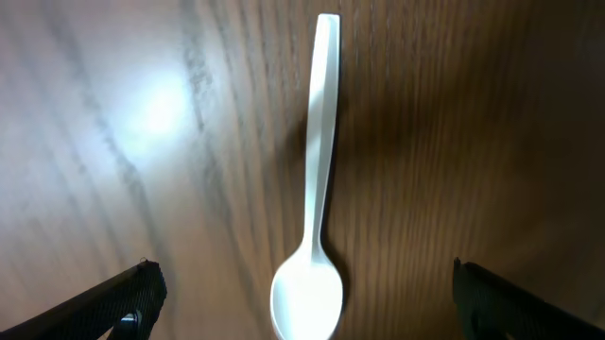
I need to know: is the spot at pixel (392, 235) nearer the camera than the spot at pixel (426, 27) is?
A) No
B) Yes
A) No
From where this photo was taken, how far away is the spot at pixel (511, 207)?
A) 5.7 cm
B) 3.6 cm
C) 14.4 cm
D) 9.1 cm
C) 14.4 cm
Does the camera see the spot at pixel (43, 125) from a shorter distance than the spot at pixel (406, 299)?
A) Yes
B) No
A) Yes
Which of the spot at pixel (168, 170) and the spot at pixel (414, 88) is at the front, depth-wise?
A) the spot at pixel (168, 170)
B) the spot at pixel (414, 88)
B) the spot at pixel (414, 88)
